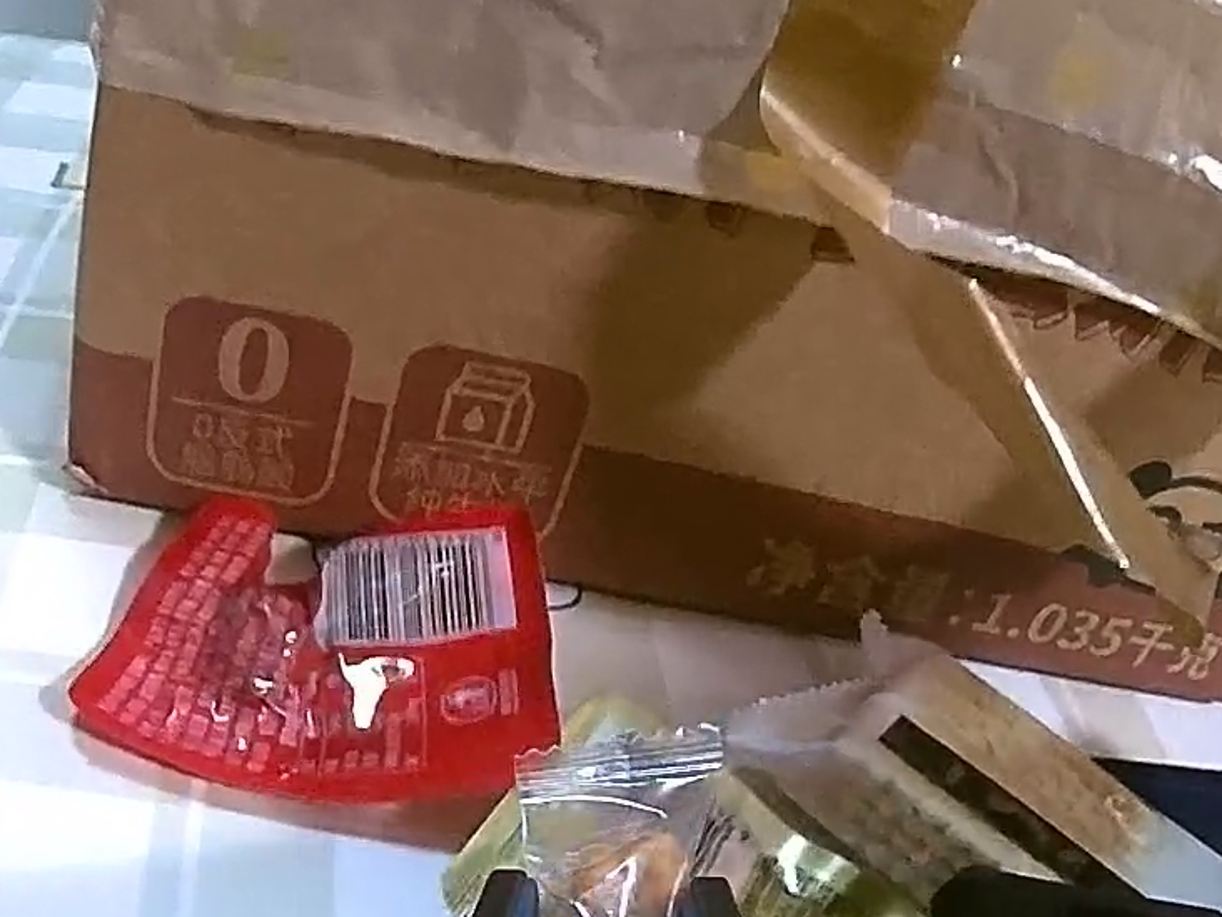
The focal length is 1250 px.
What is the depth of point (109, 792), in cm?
18.9
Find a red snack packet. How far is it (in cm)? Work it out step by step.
Pixel: (386, 680)
Edges: (107, 642), (549, 661)
Size in the image = √((549 − 107)² + (661 − 642)²) = 442 px
True size ≈ 7.8 cm
Depth = focal length × true size / size in the image = 1250 × 7.8 / 442 = 22.1 cm
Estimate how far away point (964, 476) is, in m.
0.24
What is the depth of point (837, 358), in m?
0.22
